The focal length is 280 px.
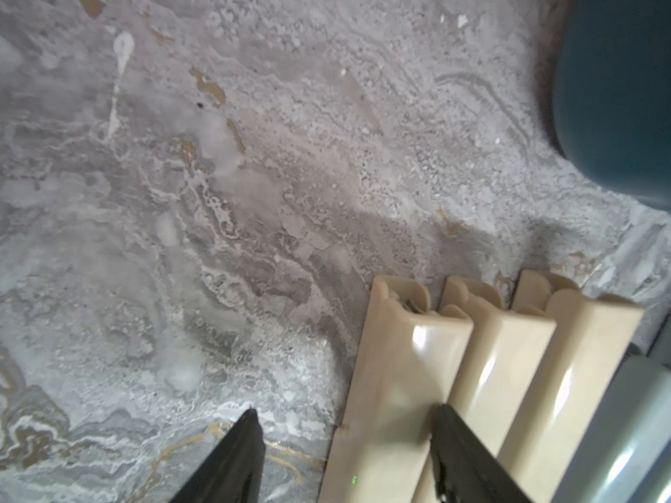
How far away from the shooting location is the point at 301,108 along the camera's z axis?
0.10 meters

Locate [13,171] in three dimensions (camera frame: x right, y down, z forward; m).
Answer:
(-0.094, -0.022, 0.088)

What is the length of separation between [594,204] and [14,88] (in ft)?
0.70

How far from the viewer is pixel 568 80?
94mm

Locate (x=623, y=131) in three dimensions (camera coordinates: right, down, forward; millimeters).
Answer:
(88, -34, 83)

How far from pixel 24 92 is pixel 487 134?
14.8 cm

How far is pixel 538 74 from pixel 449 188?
2.07 inches

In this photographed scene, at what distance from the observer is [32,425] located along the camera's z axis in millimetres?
107

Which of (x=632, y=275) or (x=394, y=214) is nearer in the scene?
(x=394, y=214)

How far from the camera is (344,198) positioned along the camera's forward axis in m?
0.11

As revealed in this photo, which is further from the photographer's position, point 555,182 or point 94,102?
point 555,182

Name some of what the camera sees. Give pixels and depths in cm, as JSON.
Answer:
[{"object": "outermost beige bar", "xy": [396, 370], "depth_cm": 8.5}]

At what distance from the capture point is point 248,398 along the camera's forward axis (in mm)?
119

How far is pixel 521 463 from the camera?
11.4 cm

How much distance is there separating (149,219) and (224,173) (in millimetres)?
28

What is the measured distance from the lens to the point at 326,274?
4.41 inches

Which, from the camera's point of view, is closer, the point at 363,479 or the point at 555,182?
the point at 363,479

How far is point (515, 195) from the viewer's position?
0.386 ft
